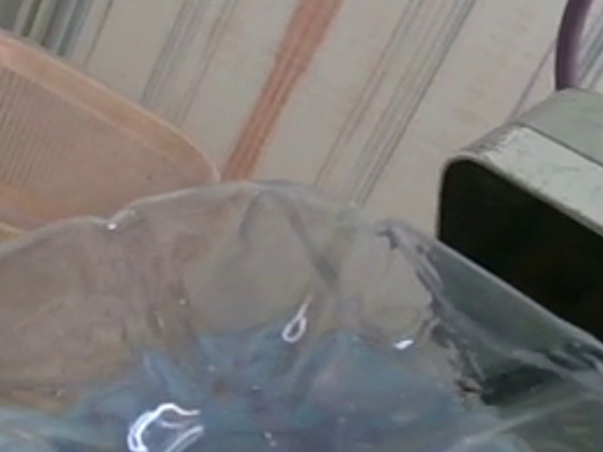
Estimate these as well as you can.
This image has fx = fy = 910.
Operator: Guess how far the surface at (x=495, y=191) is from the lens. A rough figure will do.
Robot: 11 centimetres from the camera.
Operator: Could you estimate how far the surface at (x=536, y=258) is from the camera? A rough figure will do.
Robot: 11 centimetres or so.
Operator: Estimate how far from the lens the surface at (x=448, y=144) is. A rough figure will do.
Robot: The depth is 79 centimetres.
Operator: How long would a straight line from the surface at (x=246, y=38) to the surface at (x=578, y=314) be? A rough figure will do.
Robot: About 75 centimetres apart.
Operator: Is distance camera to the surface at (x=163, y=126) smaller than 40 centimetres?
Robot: no
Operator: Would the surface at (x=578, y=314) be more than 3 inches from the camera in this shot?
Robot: yes
